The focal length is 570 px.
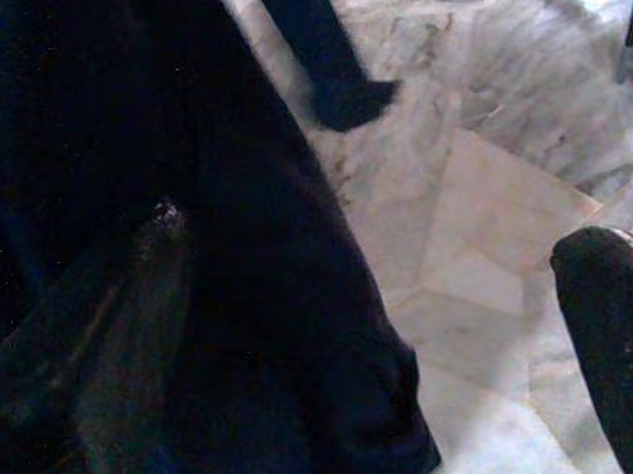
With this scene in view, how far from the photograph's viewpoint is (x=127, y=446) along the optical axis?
0.07 metres

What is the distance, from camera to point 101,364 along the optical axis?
0.215 feet

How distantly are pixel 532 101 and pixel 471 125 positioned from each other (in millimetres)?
129

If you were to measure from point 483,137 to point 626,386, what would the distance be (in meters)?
1.05

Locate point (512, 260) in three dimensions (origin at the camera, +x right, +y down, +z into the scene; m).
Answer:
(0.309, 0.037, 0.887)

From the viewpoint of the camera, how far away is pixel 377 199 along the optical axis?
1.04m

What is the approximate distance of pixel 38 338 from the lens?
0.218 feet

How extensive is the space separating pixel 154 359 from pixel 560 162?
1.02m

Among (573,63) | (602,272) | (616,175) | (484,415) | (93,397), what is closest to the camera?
(93,397)

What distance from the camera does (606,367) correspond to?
0.273ft

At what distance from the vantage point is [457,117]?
112.8 centimetres

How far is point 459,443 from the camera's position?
2.438ft

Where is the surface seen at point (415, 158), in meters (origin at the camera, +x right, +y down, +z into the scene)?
(0.190, -0.151, 1.081)

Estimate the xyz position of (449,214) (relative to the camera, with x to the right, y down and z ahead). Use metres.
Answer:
(0.229, -0.039, 0.973)

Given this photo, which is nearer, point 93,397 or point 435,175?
point 93,397

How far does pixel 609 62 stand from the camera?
111.6cm

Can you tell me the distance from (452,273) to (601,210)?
262mm

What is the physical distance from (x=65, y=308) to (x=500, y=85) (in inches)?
47.45

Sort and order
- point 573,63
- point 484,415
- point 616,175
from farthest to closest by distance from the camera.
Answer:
1. point 573,63
2. point 616,175
3. point 484,415

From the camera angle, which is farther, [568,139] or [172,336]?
[568,139]

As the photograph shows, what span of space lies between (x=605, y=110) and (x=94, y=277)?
1138 millimetres

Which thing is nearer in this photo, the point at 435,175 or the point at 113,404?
the point at 113,404

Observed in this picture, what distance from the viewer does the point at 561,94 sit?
1092mm
